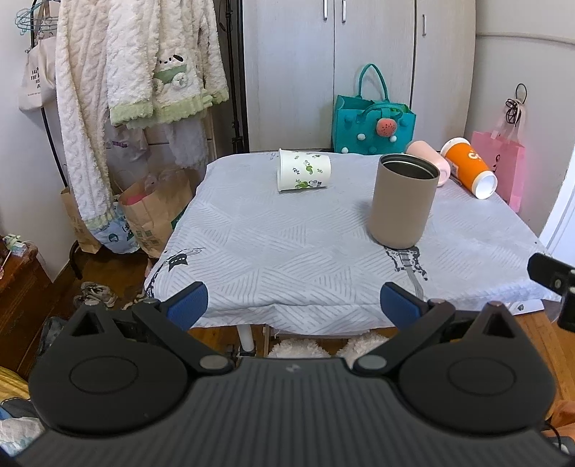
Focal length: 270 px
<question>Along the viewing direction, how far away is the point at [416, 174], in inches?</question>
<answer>12.0 inches.</answer>
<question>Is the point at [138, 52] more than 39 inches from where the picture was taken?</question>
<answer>No.</answer>
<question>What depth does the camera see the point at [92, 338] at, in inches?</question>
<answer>2.3 inches.</answer>
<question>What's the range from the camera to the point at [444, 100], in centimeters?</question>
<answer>98.5 centimeters.</answer>
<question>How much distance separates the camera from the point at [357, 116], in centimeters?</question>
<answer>83.7 centimeters.</answer>
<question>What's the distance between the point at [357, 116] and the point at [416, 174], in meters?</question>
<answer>0.628 meters.</answer>
